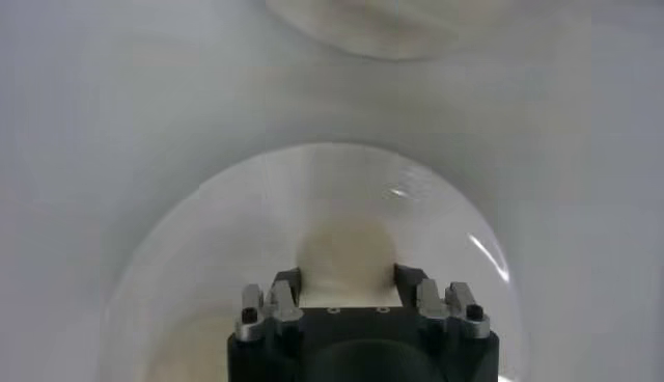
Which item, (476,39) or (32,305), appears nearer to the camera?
(32,305)

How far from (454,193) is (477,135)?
7.2cm

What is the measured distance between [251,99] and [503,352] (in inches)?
11.36

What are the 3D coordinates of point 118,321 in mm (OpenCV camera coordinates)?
(-142, 81, 223)

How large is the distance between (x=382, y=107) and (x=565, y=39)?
20.0 cm

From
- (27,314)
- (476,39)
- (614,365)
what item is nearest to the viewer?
(27,314)

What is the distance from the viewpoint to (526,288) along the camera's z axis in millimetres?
309

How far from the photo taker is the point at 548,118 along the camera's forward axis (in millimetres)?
316

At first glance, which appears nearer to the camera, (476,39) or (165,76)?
(165,76)

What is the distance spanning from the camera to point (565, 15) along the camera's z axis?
0.32m

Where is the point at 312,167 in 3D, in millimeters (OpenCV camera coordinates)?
(-15, -21, 243)

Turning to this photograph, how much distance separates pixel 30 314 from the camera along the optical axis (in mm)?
228

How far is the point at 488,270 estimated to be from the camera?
0.900 feet

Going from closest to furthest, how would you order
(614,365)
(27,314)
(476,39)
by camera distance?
(27,314), (476,39), (614,365)

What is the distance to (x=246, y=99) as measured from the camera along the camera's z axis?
0.26m

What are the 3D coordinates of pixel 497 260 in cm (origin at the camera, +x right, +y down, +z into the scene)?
(13.1, 5.0, 27.3)

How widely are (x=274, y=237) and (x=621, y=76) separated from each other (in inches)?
14.60

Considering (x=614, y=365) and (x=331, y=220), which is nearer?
(x=331, y=220)

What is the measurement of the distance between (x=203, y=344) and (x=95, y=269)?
0.300 feet

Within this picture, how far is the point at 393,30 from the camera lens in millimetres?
282

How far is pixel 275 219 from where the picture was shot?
0.822 feet

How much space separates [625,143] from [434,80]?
0.698ft

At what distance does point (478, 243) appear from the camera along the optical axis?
0.27 m
